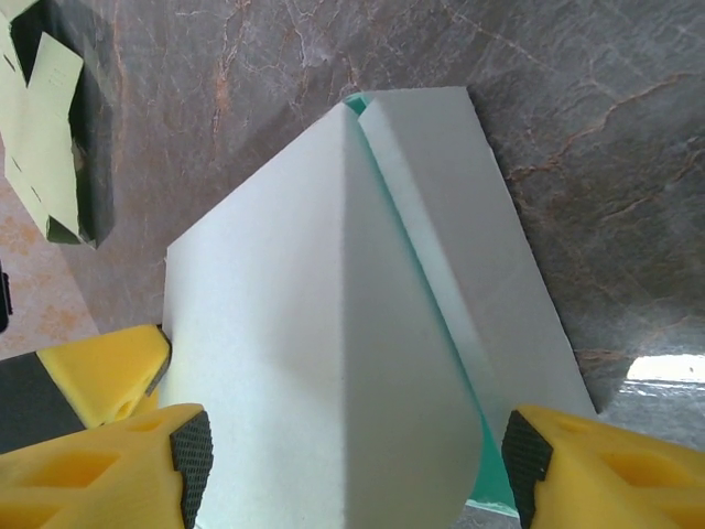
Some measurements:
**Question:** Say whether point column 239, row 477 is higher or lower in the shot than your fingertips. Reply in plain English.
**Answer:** In the shot, point column 239, row 477 appears lower than the fingertips.

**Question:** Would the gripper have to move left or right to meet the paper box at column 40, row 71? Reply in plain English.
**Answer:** Relative to my fingers, the paper box at column 40, row 71 is on my left.

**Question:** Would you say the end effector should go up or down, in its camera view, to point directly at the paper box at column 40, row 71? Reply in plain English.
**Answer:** To aim directly at the paper box at column 40, row 71, the end effector must shift, in its own camera frame, up.

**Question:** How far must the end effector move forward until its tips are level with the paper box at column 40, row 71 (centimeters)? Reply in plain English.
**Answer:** For the fingertips to be even with the paper box at column 40, row 71, the arm must advance 27.0 cm.

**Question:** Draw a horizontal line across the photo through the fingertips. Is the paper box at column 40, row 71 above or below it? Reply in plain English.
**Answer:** In the photo, the paper box at column 40, row 71 is above the fingertips.

